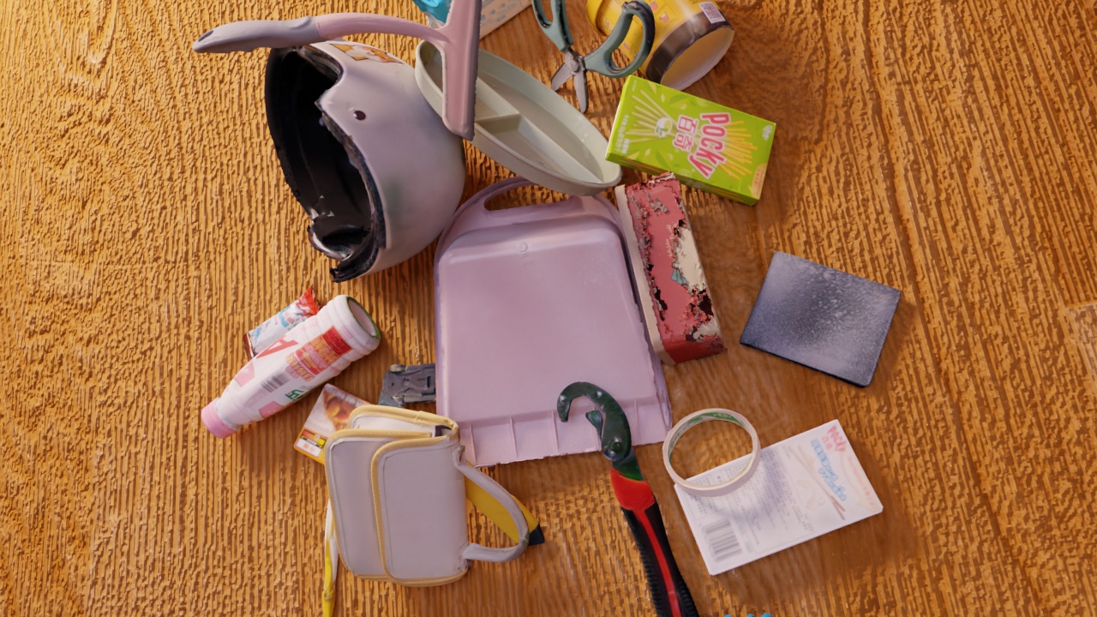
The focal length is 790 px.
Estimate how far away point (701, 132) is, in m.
0.759
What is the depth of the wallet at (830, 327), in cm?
72.9
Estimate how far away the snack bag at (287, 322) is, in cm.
85.9
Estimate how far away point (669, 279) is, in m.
0.697
